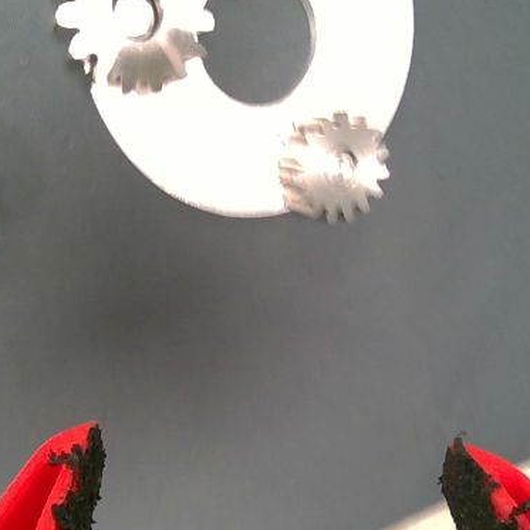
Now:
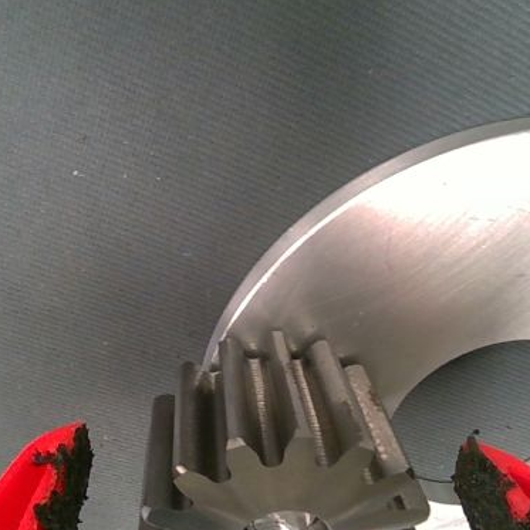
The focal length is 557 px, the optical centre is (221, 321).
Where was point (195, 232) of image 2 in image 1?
out of view
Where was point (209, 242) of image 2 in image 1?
out of view
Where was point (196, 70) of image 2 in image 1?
out of view
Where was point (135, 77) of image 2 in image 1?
out of view
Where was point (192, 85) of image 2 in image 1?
out of view
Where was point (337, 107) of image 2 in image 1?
out of view
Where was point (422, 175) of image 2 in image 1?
out of view
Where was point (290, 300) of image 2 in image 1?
out of view
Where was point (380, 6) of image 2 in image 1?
out of view
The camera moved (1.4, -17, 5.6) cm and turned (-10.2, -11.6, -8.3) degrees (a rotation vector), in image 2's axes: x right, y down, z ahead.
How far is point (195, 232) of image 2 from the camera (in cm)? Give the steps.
Match in image 1: out of view, so can't triangulate
Depth by eye ≈ 11.0 cm
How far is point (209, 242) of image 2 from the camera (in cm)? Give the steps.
Match in image 1: out of view, so can't triangulate
Depth by eye ≈ 11.1 cm
